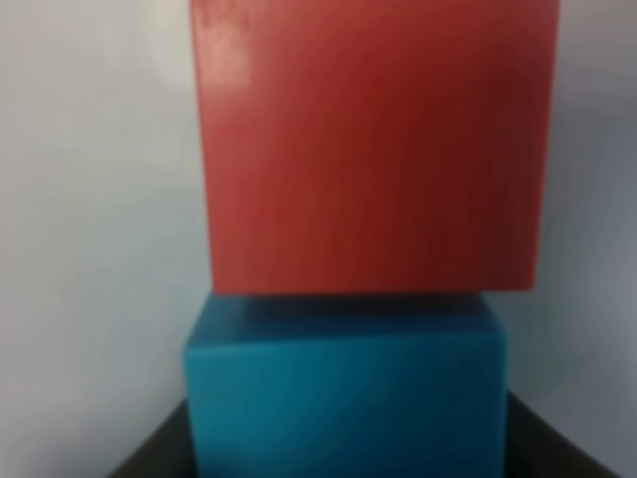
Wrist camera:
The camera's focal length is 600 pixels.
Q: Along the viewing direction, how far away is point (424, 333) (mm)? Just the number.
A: 85
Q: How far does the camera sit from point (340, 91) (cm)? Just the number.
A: 7.5
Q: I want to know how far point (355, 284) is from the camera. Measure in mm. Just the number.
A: 83
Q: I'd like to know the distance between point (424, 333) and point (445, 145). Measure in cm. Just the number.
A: 2.6
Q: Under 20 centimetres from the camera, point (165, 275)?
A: Yes.
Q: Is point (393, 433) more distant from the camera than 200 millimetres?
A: No.
